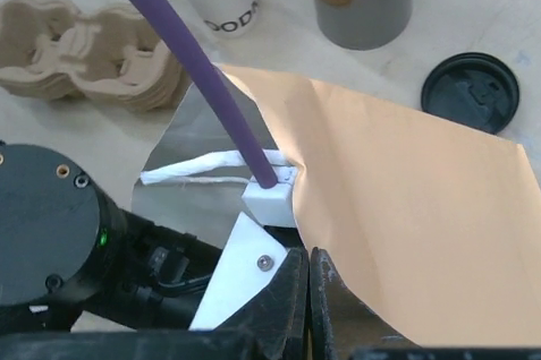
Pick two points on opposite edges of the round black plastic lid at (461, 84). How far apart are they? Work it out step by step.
Physical size ≈ 8.8 cm
Edges: (430, 74), (517, 103)
Apparent size = sqrt((517 - 430)^2 + (103 - 74)^2) = 92 px
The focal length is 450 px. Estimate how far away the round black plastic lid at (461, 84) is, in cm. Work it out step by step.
Depth = focal length * physical size / apparent size = 450 * 8.8 / 92 = 43.0 cm
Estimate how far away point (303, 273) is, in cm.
11.8
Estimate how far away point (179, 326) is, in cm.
22.1
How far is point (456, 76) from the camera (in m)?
0.45
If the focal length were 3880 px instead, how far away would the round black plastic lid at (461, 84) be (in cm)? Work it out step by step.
Depth = focal length * physical size / apparent size = 3880 * 8.8 / 92 = 371.1 cm
